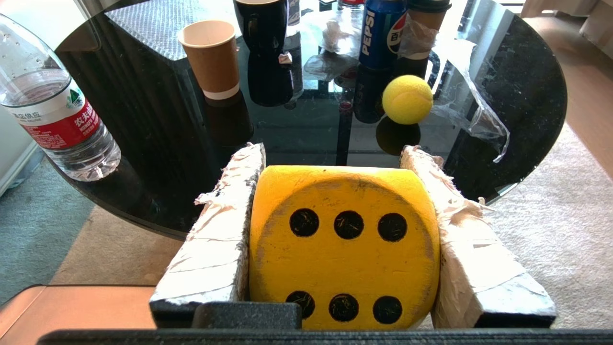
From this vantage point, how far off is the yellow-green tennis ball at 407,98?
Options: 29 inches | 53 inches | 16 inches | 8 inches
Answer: 16 inches
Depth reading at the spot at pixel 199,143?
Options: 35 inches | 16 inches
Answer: 16 inches
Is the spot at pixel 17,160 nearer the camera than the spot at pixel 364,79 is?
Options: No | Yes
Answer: No
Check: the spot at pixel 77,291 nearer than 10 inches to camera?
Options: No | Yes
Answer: No
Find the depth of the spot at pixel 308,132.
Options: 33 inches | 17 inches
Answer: 17 inches
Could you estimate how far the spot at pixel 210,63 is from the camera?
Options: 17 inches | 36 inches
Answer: 17 inches
